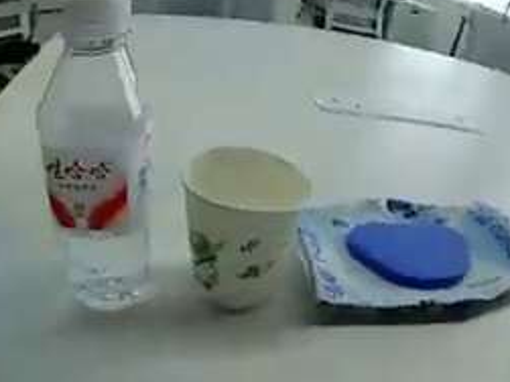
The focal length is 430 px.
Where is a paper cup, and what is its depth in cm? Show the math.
Pixel: (248, 194)
Endpoints: (211, 299), (257, 150)
Size in pixels = sqrt((257 - 211)^2 + (299 - 150)^2) = 156 px
Real size: about 9.5 cm
Distance = focal length * real size / size in pixels = 430 * 9.5 / 156 = 26.2 cm
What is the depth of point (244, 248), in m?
0.23
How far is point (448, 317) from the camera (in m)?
0.30
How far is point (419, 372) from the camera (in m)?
0.26
